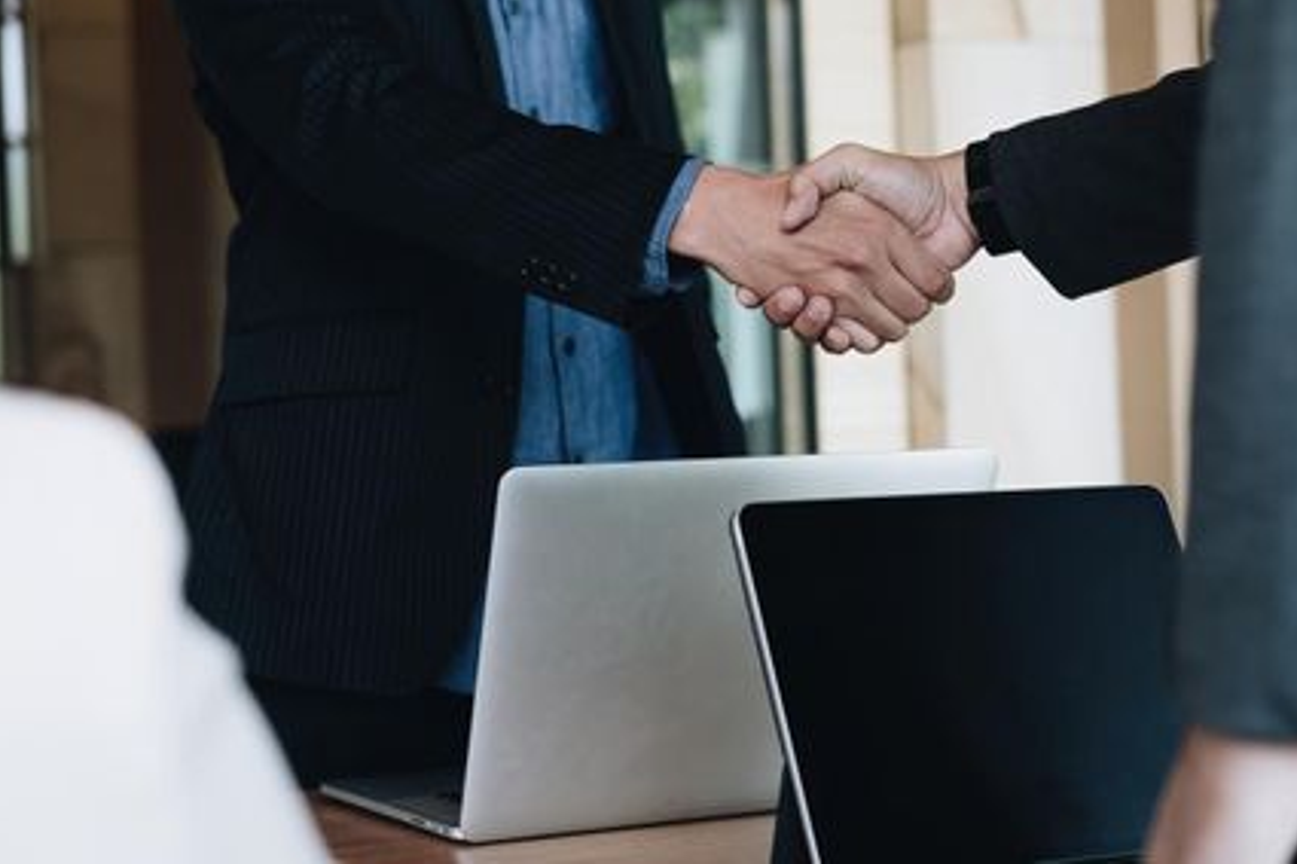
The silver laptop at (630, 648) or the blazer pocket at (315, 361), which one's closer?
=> The silver laptop, by the look of it.
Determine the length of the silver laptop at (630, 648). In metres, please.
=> Estimated 0.378 metres.
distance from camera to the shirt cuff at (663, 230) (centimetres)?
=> Maybe 254.0 centimetres.
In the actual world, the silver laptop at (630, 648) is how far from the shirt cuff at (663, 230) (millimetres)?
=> Straight line: 510 millimetres.
